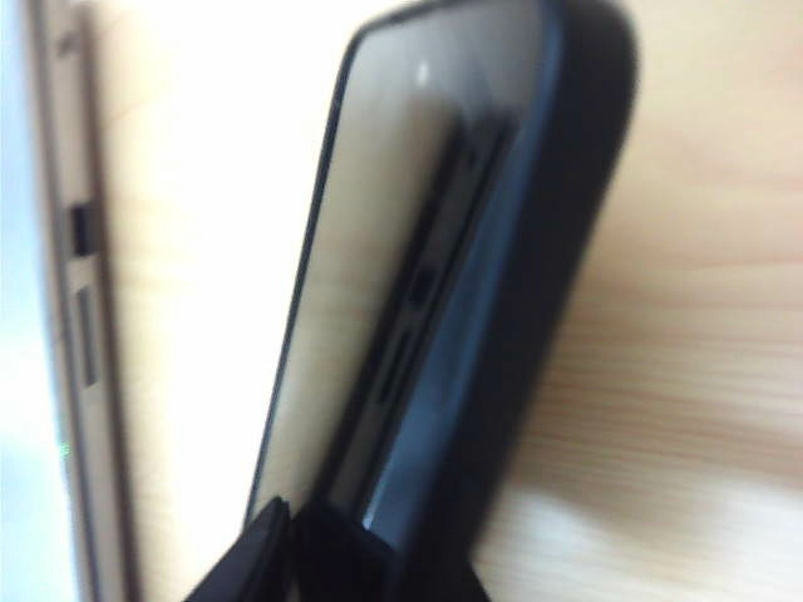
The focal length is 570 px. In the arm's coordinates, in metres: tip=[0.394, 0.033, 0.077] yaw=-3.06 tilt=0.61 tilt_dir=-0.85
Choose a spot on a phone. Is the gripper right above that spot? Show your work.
Phone: pixel (478, 118)
Going straight down, the gripper lands at: (435, 451)
Error right in the picture ≈ 0.012 m
Error up in the picture ≈ 0.071 m
Picture right, in the arm's axes = (cos(yaw), sin(yaw)) = (cos(-3.06), sin(-3.06)) = (-0.997, -0.082)
Picture up, in the arm's axes = (-sin(yaw), cos(yaw)) = (0.082, -0.997)
Move = error right * picture right + error up * picture up = 0.012 * (-0.997, -0.082) + 0.071 * (0.082, -0.997) = (-0.006, -0.072) m
Target = tip + move = (0.394, 0.033) + (-0.006, -0.072) = (0.388, -0.039) m
Distance to move = sqrt((-0.006)^2 + (-0.072)^2) = 0.072 m
Lined up (within 0.02 m)? 0.072 >= 0.02, so no
